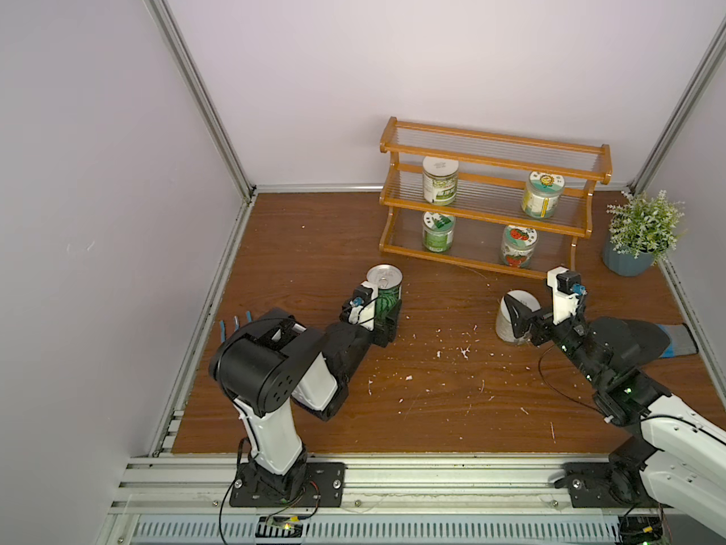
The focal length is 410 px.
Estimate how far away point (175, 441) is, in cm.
80.9
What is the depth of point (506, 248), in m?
1.001
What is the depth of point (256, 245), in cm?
111.8
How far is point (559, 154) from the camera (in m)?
0.903
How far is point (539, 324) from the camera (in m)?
0.698
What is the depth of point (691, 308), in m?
1.028
